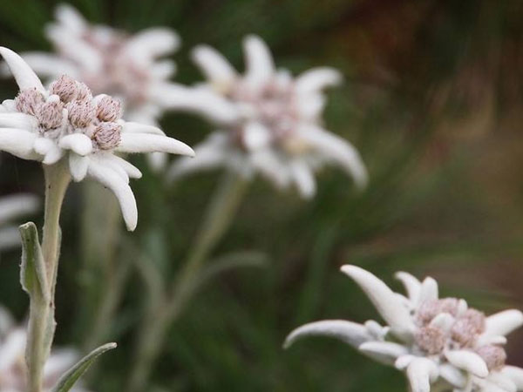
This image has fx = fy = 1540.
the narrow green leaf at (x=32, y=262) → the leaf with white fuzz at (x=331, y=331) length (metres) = 0.062
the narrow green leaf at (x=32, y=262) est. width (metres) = 0.004
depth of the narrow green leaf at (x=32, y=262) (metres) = 0.271
